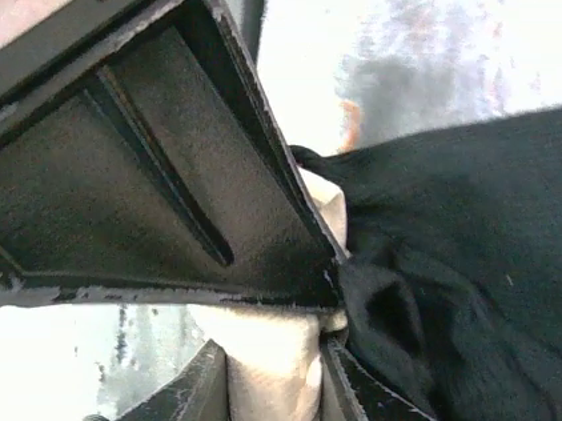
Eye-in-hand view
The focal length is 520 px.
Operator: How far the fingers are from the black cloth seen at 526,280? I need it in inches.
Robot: Approximately 3 in.
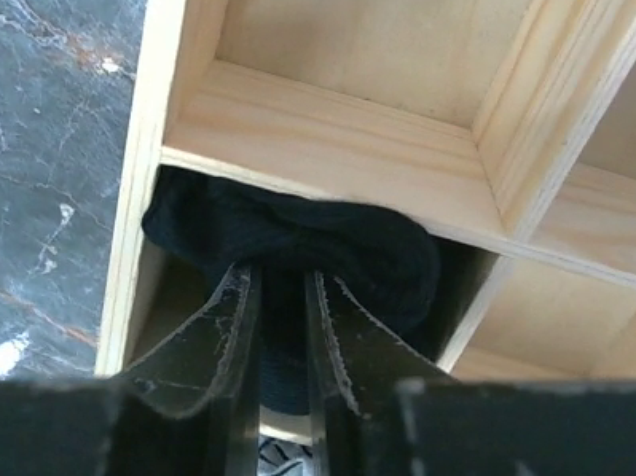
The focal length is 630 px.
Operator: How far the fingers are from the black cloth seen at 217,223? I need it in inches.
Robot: Approximately 1 in.
